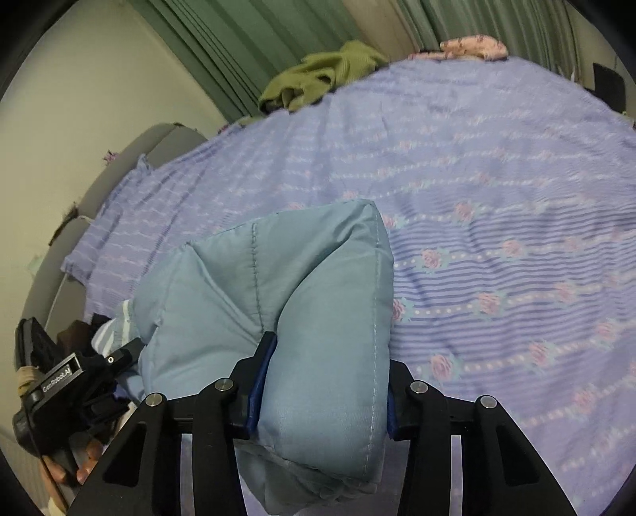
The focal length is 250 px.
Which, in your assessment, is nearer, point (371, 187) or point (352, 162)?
point (371, 187)

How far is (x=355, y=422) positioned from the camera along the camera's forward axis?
0.234 ft

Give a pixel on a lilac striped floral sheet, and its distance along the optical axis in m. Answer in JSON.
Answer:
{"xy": [497, 191], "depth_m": 0.213}

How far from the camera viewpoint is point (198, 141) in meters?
1.265

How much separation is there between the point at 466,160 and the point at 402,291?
0.675ft

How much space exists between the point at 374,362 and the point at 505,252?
182 millimetres

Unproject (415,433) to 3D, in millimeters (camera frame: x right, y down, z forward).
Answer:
(30, 51, 61)

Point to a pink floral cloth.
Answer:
(473, 48)

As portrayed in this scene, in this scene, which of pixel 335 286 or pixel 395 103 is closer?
pixel 335 286

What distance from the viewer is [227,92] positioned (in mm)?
1537

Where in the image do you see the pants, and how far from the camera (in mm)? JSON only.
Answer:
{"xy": [302, 302], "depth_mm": 116}

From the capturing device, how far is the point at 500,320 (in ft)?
0.507

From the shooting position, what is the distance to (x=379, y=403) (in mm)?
75

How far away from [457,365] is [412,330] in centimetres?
4.9

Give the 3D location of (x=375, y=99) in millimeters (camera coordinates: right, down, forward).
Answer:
(133, -429, 485)

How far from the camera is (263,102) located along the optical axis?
2.978 feet

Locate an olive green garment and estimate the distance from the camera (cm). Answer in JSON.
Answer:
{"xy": [318, 76], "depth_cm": 69.9}

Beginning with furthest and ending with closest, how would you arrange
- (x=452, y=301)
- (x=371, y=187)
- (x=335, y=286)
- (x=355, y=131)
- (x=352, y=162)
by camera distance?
1. (x=355, y=131)
2. (x=352, y=162)
3. (x=371, y=187)
4. (x=452, y=301)
5. (x=335, y=286)

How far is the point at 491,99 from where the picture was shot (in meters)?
0.315

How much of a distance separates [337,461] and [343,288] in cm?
7.6

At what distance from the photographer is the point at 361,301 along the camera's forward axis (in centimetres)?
10.7
